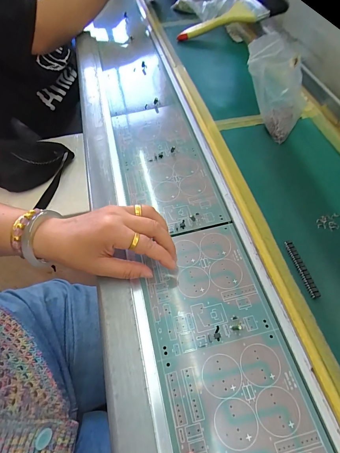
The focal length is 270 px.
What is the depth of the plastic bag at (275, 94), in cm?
39.0
